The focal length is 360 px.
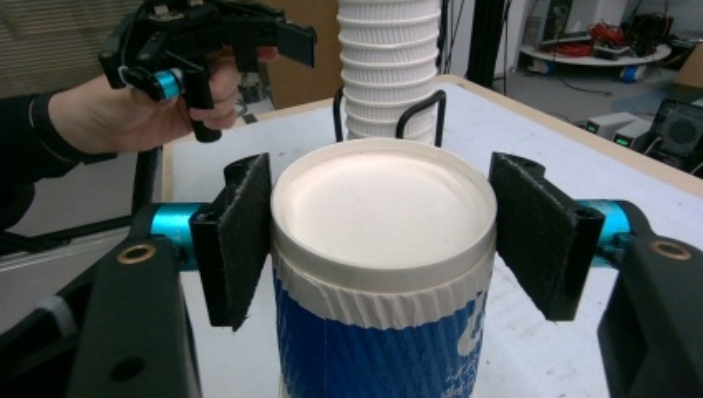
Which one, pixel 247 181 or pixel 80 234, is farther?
pixel 80 234

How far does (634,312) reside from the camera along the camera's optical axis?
0.214 ft

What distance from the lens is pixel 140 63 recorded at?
0.208 m

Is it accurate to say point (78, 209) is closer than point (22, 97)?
No

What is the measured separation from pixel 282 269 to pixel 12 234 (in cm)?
172.8

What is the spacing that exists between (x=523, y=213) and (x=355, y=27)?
0.704 feet

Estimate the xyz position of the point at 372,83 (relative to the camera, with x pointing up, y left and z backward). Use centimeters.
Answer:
(8.7, -1.5, -27.3)

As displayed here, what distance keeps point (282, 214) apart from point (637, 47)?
10.589ft

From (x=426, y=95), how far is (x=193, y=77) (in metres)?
0.173

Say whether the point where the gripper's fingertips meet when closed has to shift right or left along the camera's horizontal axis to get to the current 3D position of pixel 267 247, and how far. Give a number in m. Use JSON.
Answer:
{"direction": "left", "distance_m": 0.032}

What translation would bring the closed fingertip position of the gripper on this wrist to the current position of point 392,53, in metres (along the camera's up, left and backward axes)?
(0.110, -0.020, -0.146)

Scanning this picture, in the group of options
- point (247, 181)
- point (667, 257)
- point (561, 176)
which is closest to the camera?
point (667, 257)

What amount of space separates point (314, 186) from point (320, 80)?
1943 mm

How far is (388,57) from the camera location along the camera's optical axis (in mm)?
259

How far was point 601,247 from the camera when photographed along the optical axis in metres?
0.080

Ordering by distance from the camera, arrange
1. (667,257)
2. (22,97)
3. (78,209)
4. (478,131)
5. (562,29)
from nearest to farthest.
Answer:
(667,257), (22,97), (478,131), (78,209), (562,29)

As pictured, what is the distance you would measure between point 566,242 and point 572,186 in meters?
0.376

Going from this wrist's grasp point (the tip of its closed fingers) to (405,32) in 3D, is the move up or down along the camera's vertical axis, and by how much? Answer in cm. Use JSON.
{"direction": "up", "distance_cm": 12.3}

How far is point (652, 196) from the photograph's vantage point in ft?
1.219

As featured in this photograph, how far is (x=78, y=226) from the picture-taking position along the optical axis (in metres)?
1.405

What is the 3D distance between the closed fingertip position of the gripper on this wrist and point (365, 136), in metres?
0.199

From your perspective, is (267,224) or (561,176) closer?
(267,224)

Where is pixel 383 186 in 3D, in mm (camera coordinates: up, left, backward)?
(3, -9, -100)

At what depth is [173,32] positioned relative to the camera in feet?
0.806

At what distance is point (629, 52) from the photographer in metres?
2.426

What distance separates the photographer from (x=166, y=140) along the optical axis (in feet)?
1.066

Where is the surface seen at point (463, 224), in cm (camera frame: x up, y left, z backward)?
(-0.6, -2.7, -8.8)
